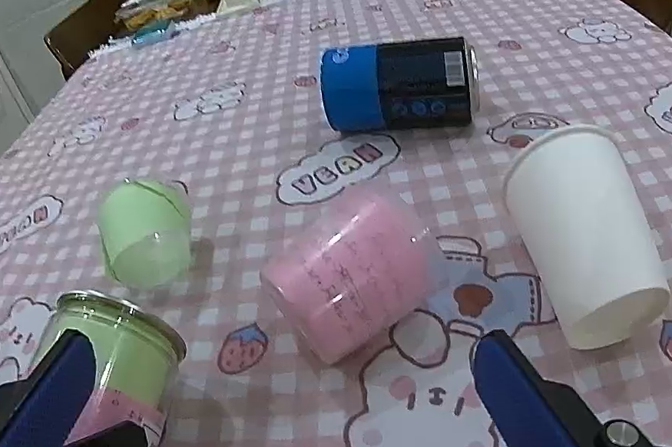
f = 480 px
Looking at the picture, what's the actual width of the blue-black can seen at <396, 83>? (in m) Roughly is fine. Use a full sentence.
Width-wise, the blue-black can seen at <396, 83> comes in at 0.06 m.

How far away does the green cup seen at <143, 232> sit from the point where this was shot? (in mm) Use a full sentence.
The z-distance from the camera to the green cup seen at <143, 232> is 264 mm.

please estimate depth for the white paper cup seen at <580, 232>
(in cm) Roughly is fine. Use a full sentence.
The camera sees the white paper cup seen at <580, 232> at a depth of 17 cm.

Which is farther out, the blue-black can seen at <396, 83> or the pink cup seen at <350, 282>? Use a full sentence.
Between the blue-black can seen at <396, 83> and the pink cup seen at <350, 282>, the object deeper in the scene is the blue-black can.

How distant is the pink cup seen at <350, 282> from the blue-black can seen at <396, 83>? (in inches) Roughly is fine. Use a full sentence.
Measured point to point, the blue-black can seen at <396, 83> and the pink cup seen at <350, 282> are 7 in apart.

